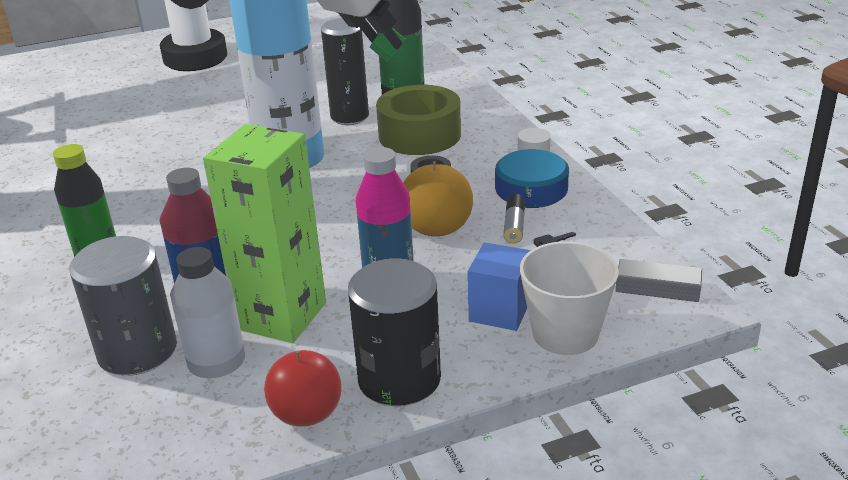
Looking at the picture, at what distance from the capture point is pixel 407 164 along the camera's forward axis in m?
1.166

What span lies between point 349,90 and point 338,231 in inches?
10.44

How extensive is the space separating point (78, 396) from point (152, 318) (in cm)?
9.7

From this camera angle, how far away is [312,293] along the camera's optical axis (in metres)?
0.901

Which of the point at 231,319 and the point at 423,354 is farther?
the point at 231,319

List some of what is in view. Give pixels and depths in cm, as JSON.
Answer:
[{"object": "key", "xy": [551, 238], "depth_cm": 100.7}, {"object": "block", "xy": [497, 287], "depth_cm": 86.5}]

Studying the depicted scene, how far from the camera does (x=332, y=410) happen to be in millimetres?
779

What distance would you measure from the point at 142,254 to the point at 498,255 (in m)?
0.325

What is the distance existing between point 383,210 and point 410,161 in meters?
0.305

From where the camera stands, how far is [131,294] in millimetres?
808

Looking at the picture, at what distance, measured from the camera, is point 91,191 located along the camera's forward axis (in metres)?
0.959

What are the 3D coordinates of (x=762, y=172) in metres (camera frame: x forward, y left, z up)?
(2.339, -0.848, 0.169)

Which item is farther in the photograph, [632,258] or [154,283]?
[632,258]

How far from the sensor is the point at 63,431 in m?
0.800

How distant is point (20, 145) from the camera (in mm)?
1256

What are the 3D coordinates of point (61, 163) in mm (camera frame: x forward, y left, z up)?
(941, 365, 77)

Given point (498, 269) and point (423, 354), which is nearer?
point (423, 354)

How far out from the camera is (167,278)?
98.2 centimetres
